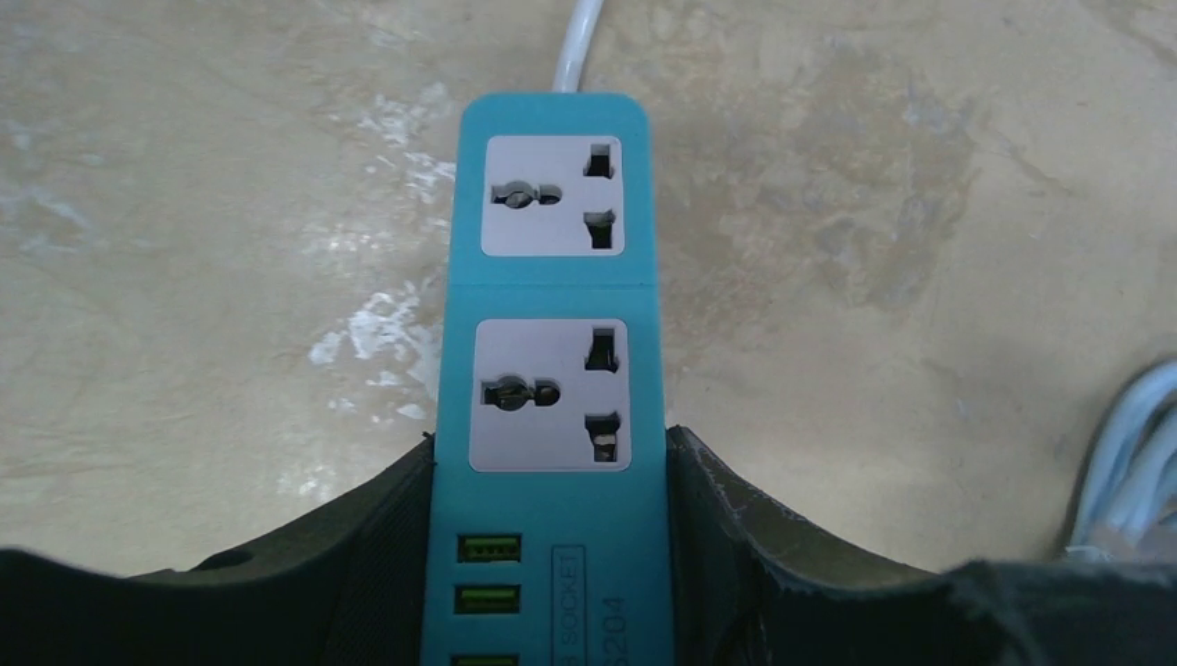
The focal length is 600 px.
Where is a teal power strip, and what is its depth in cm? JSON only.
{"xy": [550, 527], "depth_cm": 12.1}
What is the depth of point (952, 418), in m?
0.230
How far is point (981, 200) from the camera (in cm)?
21.5
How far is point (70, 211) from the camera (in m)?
0.164
